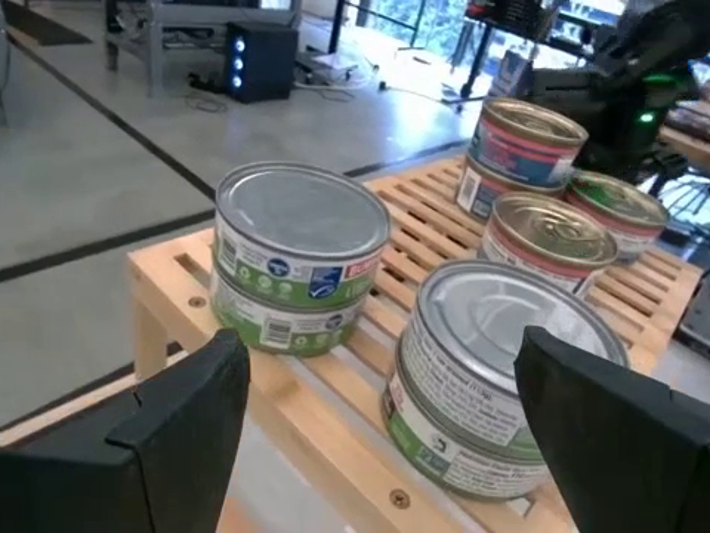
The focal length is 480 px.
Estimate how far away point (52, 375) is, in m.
1.29
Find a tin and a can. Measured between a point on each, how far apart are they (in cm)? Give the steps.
Tin: at (607, 199), depth ≈ 39.5 cm
Can: at (301, 221), depth ≈ 22.2 cm
Offset in the image plane ≈ 24.4 cm
Depth offset = 39.5 − 22.2 = 17.3 cm
Straight-line distance = √(offset in the image plane² + depth offset²) = √(24.4² + 17.3²) = 29.9 cm
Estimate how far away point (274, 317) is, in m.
0.22
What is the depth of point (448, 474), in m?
0.19
